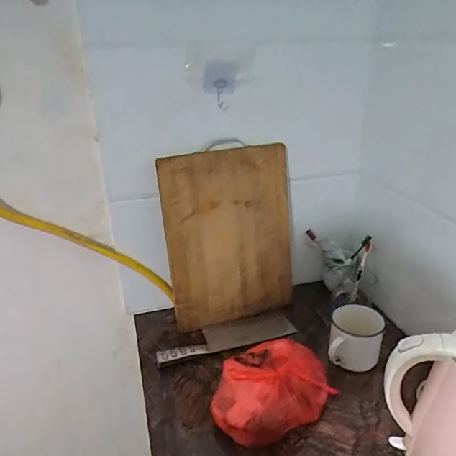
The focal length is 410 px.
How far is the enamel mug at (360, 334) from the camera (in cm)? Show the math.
Edges: (356, 304), (356, 372)
Physical size across the line of sight: about 13.4 cm
Size in the image = 372 - 304 = 68 px
Depth = focal length * physical size / size in the image = 410 * 13.4 / 68 = 80.8 cm
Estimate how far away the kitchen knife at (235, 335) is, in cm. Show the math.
Edges: (155, 353), (291, 323)
Physical size across the line of sight: about 30.7 cm
Size in the image = sqrt((291 - 155)^2 + (353 - 323)^2) = 139 px
Depth = focal length * physical size / size in the image = 410 * 30.7 / 139 = 90.6 cm
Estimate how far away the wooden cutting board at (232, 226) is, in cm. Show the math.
Edges: (221, 149), (221, 323)
Physical size across the line of sight: about 37.7 cm
Size in the image = 323 - 149 = 174 px
Depth = focal length * physical size / size in the image = 410 * 37.7 / 174 = 88.8 cm
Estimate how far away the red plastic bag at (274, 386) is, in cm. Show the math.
Edges: (213, 420), (322, 365)
Physical size across the line of sight: about 21.7 cm
Size in the image = sqrt((322 - 213)^2 + (420 - 365)^2) = 122 px
Depth = focal length * physical size / size in the image = 410 * 21.7 / 122 = 72.9 cm
